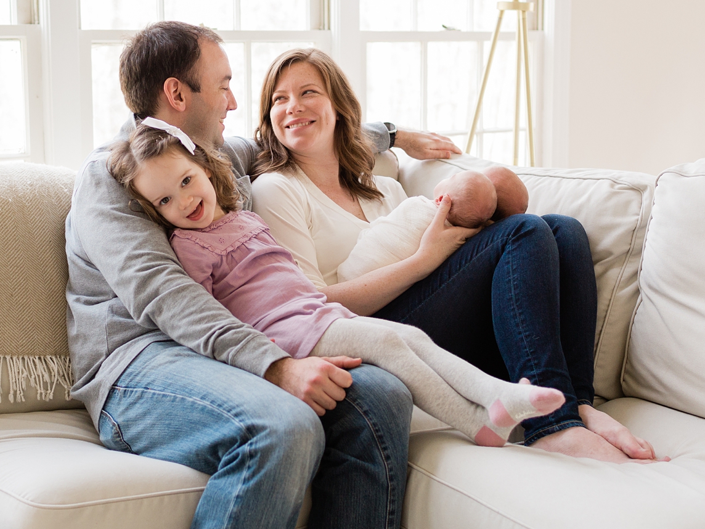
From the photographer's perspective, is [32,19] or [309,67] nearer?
[309,67]

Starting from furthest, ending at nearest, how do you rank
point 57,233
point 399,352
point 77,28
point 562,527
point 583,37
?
point 583,37
point 77,28
point 57,233
point 399,352
point 562,527

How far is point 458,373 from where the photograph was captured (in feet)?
5.60

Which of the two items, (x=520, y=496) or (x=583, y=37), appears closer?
(x=520, y=496)

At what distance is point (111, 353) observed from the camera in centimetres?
183

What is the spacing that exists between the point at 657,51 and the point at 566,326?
252 centimetres

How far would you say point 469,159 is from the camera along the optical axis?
2462mm

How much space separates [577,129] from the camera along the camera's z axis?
3.88 m

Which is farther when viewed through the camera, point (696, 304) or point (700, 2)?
point (700, 2)

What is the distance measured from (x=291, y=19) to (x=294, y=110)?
1.11 m

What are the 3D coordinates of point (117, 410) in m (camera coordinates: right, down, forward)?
(-0.44, 0.27, 1.75)

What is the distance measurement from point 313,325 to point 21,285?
664 mm

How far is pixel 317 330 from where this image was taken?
1.73m

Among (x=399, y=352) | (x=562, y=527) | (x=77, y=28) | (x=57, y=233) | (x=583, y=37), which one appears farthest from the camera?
(x=583, y=37)

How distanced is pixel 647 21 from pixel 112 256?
2989mm

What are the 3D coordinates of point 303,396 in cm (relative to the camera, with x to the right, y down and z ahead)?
(-8, 23, 162)

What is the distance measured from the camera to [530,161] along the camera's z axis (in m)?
3.14

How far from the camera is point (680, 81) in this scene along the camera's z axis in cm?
416

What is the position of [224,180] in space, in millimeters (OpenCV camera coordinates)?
(-265, -174, 1936)

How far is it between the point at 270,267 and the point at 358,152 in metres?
0.54

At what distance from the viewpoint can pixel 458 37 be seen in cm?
362

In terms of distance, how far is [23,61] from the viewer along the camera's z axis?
8.80ft

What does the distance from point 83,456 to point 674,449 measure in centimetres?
106
